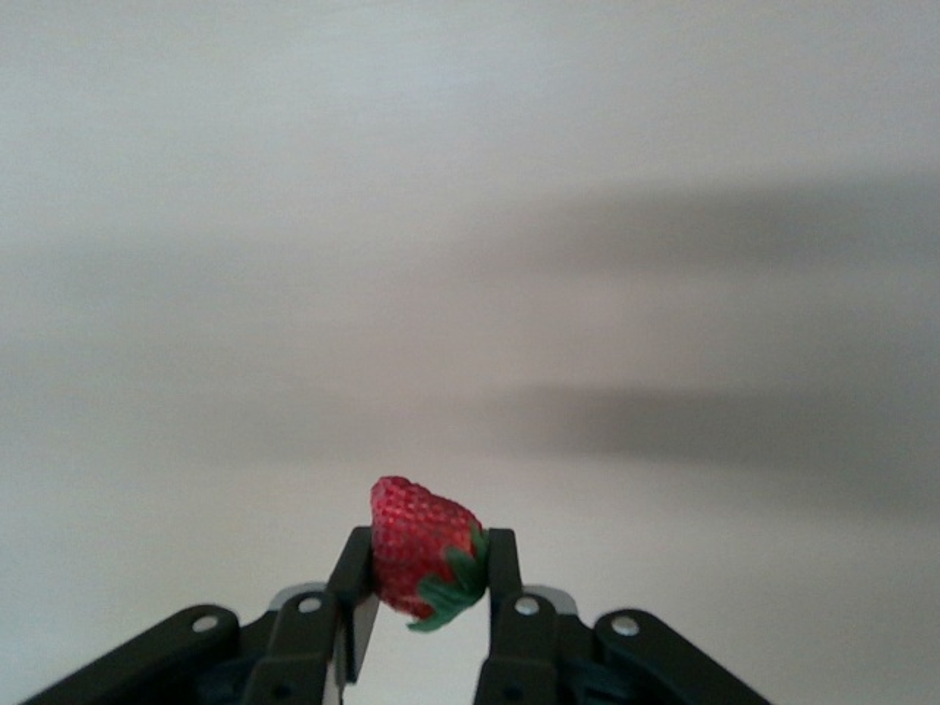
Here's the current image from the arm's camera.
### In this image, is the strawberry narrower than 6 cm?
Yes.

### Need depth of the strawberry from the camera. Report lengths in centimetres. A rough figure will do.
Approximately 14 cm.

